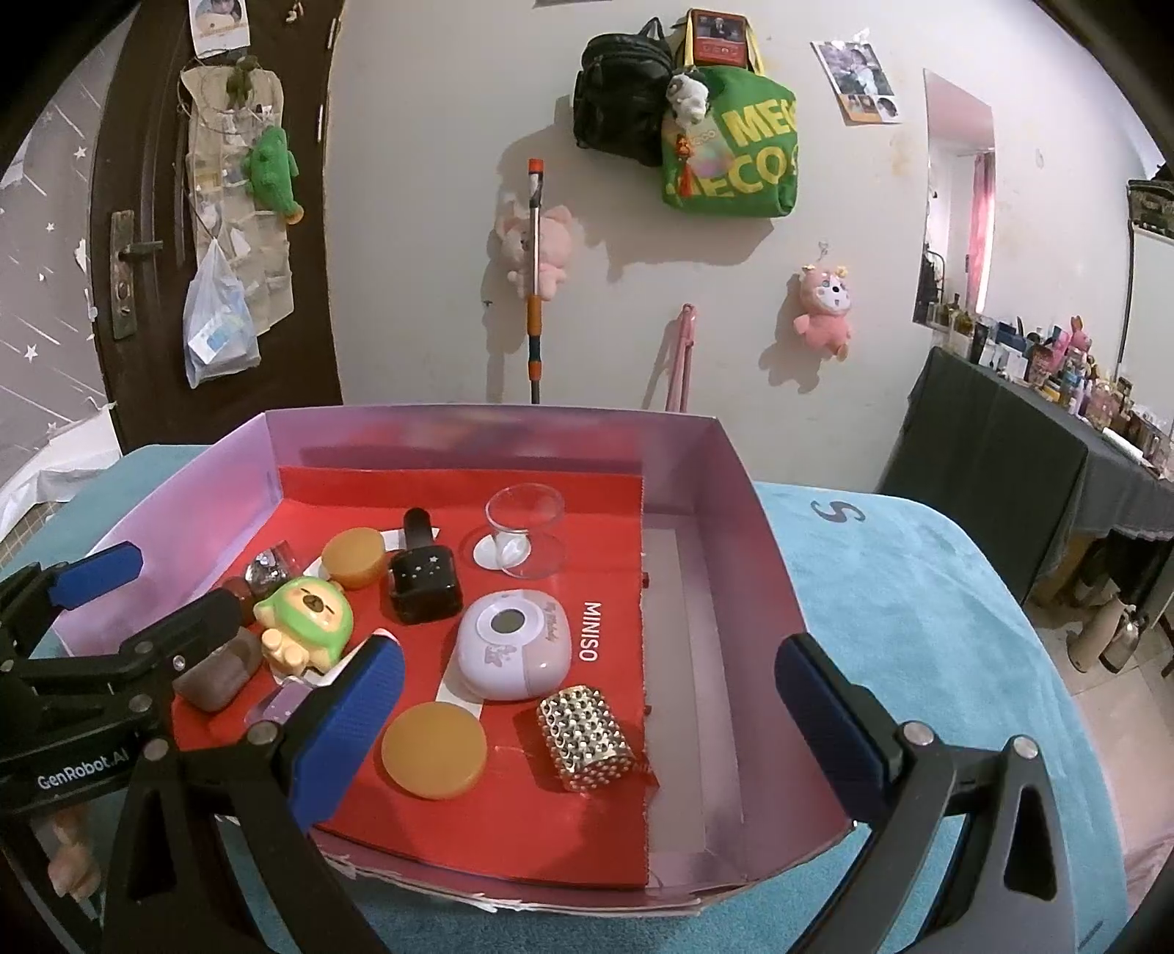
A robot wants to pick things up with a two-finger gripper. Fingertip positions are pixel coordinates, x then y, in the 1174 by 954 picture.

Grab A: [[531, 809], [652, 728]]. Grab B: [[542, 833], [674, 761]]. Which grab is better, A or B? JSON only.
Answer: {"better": "A", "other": "slips"}

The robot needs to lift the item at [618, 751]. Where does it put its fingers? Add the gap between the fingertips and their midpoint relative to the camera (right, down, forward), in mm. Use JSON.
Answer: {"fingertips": [[520, 774], [638, 724]], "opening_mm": 47, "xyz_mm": [-2, 85, 143]}

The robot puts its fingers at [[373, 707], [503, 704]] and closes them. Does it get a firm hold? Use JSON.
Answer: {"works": false, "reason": "slips"}

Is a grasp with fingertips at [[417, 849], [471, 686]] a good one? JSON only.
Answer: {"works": false, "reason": "blocked"}

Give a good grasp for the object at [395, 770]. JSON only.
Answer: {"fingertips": [[437, 690], [438, 845]]}

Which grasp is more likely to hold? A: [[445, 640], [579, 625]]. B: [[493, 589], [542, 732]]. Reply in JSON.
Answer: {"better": "A", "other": "blocked"}

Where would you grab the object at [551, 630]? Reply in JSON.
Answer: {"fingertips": [[436, 660], [594, 652]]}

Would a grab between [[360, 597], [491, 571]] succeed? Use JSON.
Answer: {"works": true}

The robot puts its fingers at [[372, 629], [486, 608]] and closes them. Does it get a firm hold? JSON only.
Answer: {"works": false, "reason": "blocked"}

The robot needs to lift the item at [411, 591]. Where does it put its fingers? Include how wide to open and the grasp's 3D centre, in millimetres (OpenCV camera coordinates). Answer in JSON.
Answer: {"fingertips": [[372, 599], [480, 580]], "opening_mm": 56, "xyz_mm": [-80, 40, 210]}

